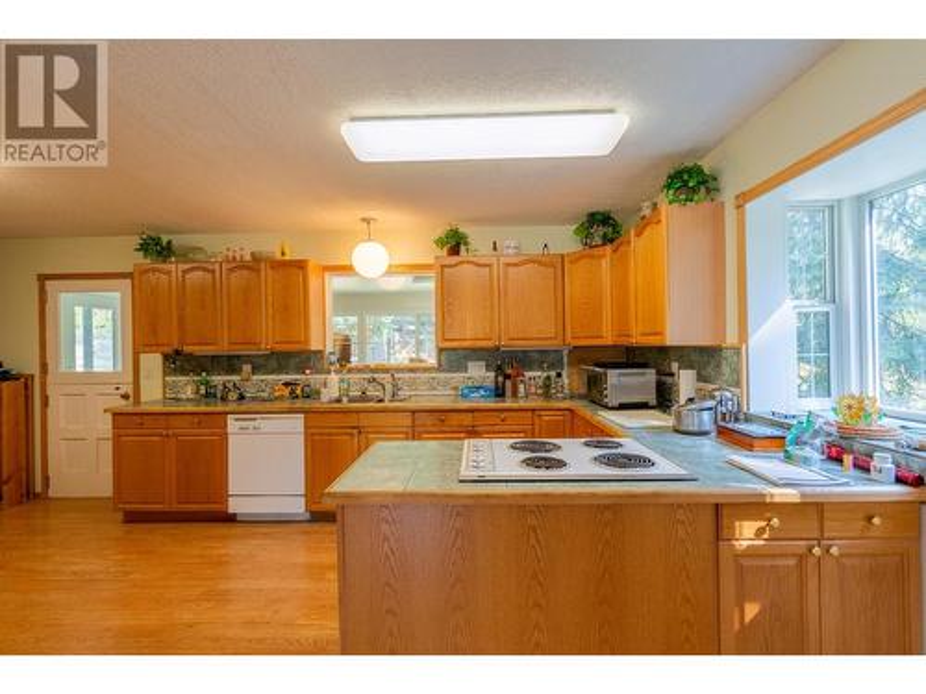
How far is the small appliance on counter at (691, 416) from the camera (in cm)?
227.1
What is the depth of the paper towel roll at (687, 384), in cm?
286.7
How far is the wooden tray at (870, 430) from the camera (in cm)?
173.2
